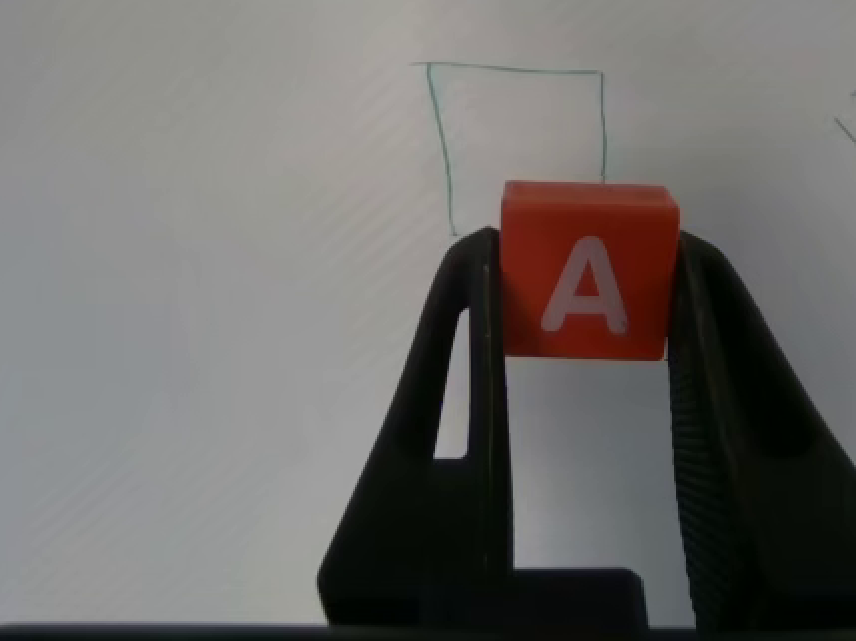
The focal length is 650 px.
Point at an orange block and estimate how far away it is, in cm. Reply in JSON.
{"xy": [586, 233], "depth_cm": 10.7}
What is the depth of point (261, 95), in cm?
18.2
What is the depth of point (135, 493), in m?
0.214
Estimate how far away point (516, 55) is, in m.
0.179
